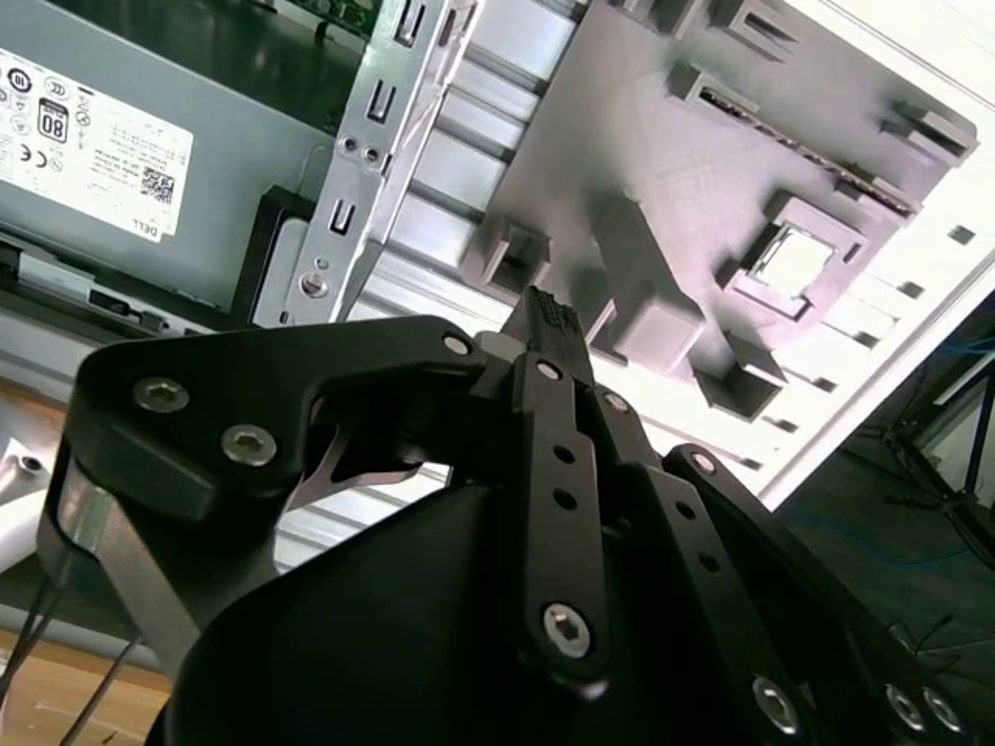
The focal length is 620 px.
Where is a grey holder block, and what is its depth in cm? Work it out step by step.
Position in the image: (754, 379)
Endpoints: (715, 408), (765, 350)
Apparent span = √((765 - 715)² + (408 - 350)²) = 77 px
Physical span ≈ 4.9 cm
Depth = focal length · physical span / apparent span = 620 · 4.9 / 77 = 39.5 cm
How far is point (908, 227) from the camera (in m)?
0.363
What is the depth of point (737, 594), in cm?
8.1
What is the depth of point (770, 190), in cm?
34.7
